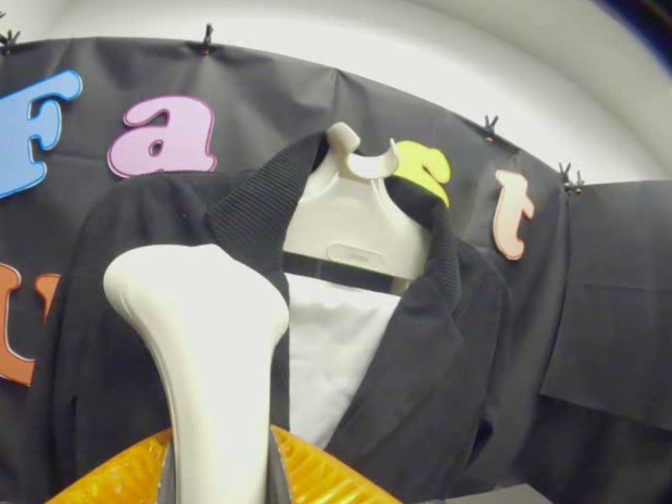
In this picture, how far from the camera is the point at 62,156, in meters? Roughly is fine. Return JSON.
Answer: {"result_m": 0.55}
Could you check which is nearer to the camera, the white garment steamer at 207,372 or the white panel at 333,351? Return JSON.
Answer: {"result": "white garment steamer"}
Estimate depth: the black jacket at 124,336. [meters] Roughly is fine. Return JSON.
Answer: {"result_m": 0.19}
